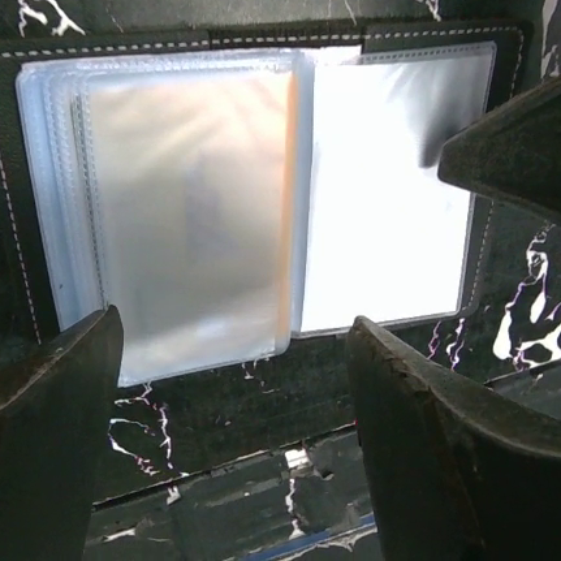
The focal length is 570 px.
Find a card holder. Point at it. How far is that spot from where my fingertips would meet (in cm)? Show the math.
Where the fingertips would meet: at (229, 321), depth: about 14.9 cm
Card holder: at (201, 150), depth: about 15.4 cm
Forward = object depth - fingertip depth = 15.4 - 14.9 = 0.5 cm
Right of the fingertips: about -0.8 cm
Down from the fingertips: about -4.6 cm
Distance = sqrt(forward^2 + right^2 + down^2) = sqrt(0.5^2 + (-0.8)^2 + (-4.6)^2) = 4.7 cm
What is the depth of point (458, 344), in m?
0.23
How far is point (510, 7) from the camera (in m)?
0.17
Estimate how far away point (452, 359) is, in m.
0.23
